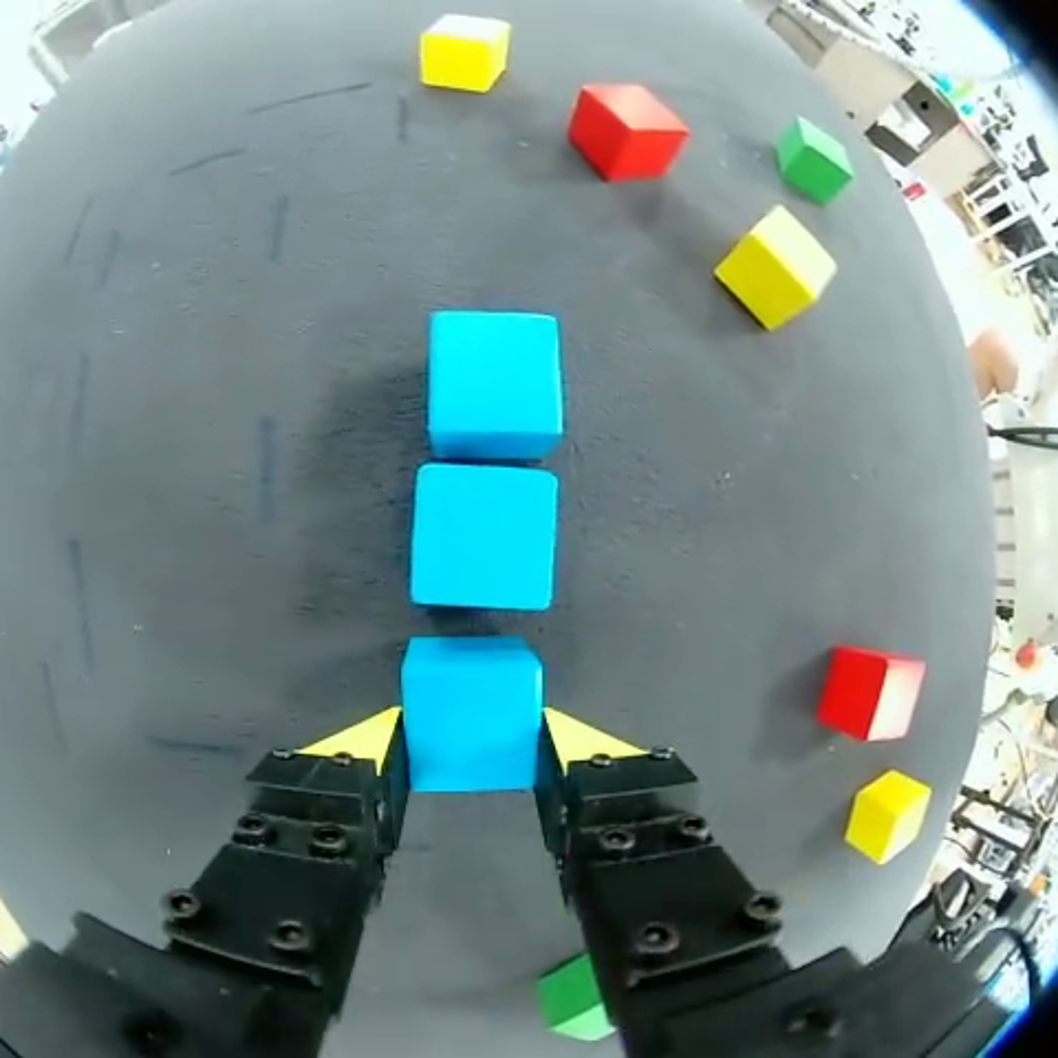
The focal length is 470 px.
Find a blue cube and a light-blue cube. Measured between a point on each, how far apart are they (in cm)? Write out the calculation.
Blue cube: at (497, 364), depth ≈ 9.9 cm
Light-blue cube: at (472, 688), depth ≈ 9.8 cm
Gap in the image plane ≈ 7.2 cm
Depth gap = 9.9 − 9.8 = 0.1 cm
Straight-line distance = √(gap in the image plane² + depth gap²) = √(7.2² + 0.1²) = 7.2 cm
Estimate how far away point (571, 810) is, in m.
0.072
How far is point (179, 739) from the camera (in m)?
0.124
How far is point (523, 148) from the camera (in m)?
0.132
